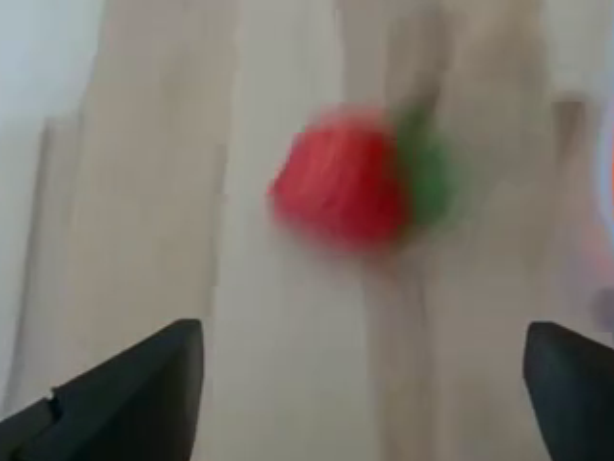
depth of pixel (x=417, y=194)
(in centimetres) 16.2cm
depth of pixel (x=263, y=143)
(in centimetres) 17.3cm
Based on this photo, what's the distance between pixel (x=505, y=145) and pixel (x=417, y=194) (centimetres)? 2.7cm
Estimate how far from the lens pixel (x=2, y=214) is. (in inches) 7.0in
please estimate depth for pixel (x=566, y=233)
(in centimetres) 15.3cm
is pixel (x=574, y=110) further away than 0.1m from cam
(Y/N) Y
